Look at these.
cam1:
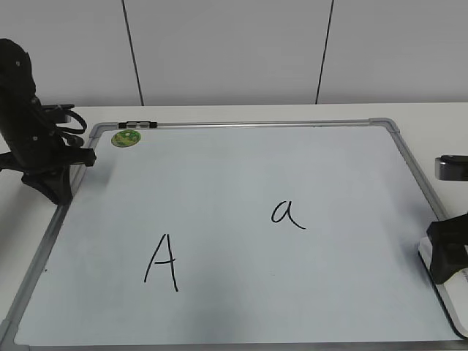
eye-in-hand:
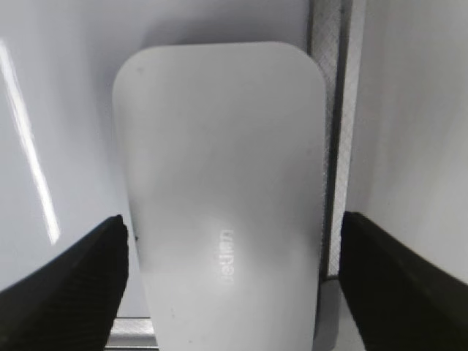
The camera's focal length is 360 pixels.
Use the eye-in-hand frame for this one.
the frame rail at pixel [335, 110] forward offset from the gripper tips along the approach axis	3 centimeters.
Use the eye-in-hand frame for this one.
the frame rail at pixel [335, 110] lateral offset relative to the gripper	4 centimeters to the right.
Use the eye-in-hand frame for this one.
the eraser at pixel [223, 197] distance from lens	11 centimeters.
